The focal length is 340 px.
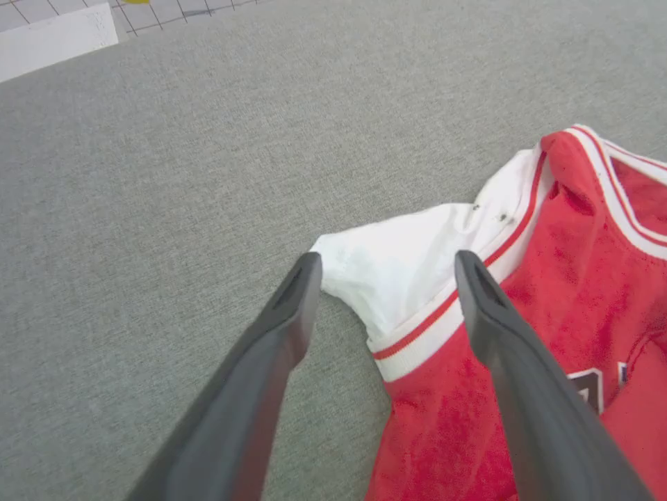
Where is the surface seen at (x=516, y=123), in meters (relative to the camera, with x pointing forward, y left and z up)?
(0.195, -0.114, 0.079)

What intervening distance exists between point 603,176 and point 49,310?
276mm

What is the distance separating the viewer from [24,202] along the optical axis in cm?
18.4

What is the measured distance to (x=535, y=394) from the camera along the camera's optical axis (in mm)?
60

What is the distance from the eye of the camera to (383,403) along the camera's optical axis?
0.143 metres

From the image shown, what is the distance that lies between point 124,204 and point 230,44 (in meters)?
0.132

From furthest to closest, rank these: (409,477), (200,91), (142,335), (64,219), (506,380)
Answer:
(200,91), (64,219), (142,335), (409,477), (506,380)

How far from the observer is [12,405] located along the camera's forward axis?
147 millimetres

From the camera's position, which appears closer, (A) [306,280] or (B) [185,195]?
(A) [306,280]

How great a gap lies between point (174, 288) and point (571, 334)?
0.183m

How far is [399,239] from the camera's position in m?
0.159

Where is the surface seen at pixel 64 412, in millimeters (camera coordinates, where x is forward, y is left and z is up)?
(146, 108, -65)

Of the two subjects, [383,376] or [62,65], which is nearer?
[383,376]

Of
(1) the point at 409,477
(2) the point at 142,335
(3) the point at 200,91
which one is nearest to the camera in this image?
(1) the point at 409,477

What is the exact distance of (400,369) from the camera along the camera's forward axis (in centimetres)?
14.1

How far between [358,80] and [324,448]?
0.204 metres

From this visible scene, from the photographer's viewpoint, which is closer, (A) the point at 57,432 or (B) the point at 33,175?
(A) the point at 57,432

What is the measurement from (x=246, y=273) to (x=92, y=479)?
0.317ft

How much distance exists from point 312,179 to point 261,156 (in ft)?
0.104

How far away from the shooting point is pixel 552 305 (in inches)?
5.73

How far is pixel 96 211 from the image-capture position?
0.589 ft

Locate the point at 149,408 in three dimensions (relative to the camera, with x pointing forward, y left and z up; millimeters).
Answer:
(145, 74, -64)

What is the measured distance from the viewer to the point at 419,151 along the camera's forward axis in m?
0.188
